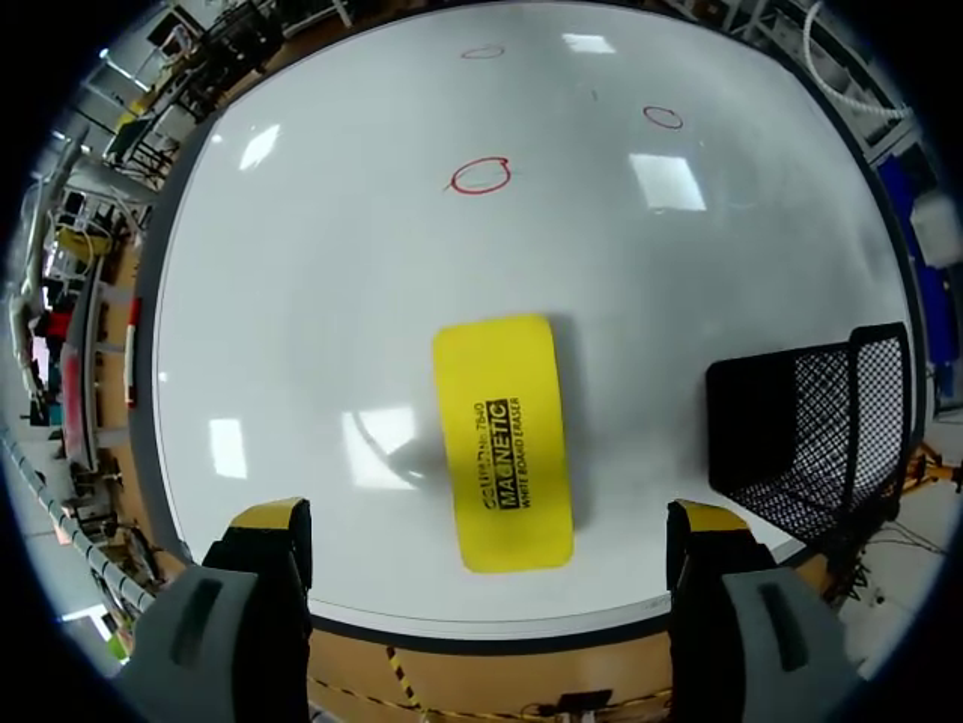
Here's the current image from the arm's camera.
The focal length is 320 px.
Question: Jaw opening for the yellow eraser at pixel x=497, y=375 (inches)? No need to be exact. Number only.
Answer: 2

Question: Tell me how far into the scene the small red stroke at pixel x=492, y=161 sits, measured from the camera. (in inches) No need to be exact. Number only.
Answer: 6

